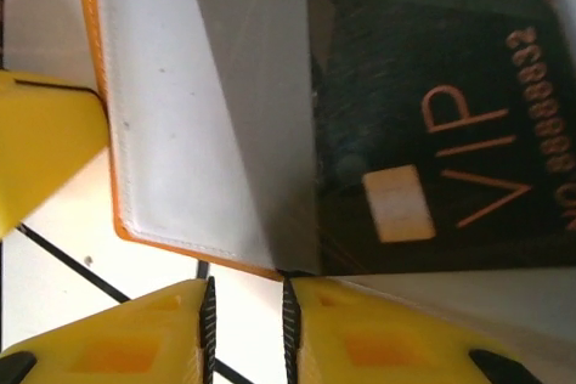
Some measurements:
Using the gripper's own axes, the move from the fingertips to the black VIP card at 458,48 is 3.3 centimetres to the right, 5.0 centimetres up and 0.5 centimetres forward.
